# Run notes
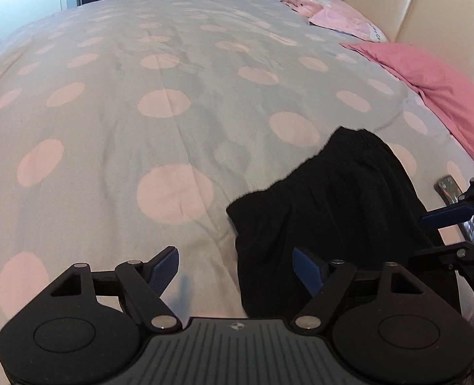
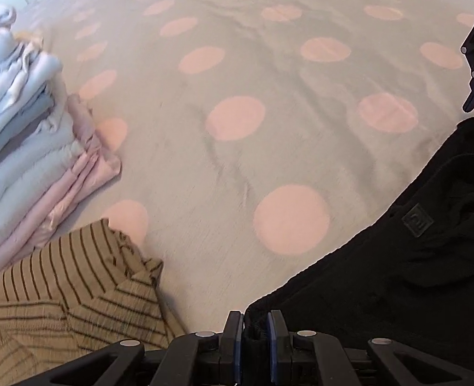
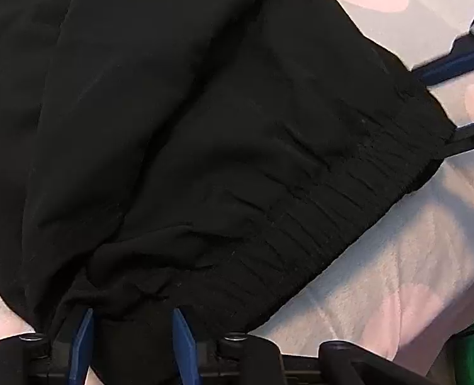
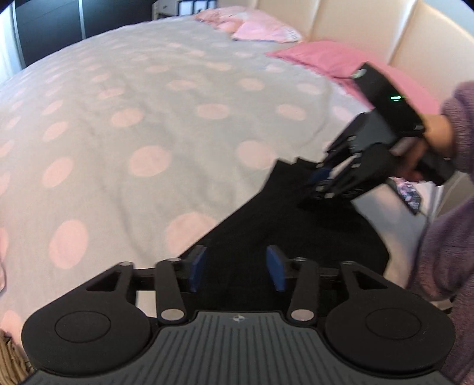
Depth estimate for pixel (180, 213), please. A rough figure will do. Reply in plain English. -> The depth is 0.27 m.
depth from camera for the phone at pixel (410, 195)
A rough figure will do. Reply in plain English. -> 0.35 m from the camera.
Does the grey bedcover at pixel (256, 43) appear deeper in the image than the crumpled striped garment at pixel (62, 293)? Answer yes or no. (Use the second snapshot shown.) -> Yes.
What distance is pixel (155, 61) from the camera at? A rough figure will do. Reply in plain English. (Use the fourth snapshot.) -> About 0.55 m.
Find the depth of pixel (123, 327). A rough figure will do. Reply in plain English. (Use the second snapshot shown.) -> Its depth is about 0.23 m.
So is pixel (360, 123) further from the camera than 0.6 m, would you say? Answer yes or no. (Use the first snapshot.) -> No.
